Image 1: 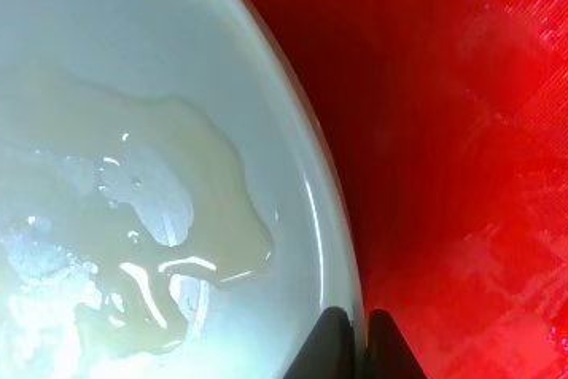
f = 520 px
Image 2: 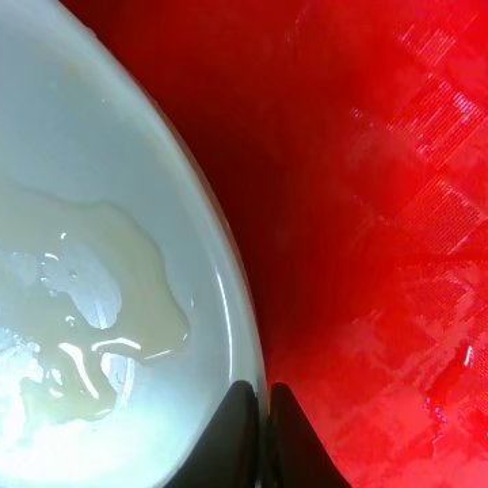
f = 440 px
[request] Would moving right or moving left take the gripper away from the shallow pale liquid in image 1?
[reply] right
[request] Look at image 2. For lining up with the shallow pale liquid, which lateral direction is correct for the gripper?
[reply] left
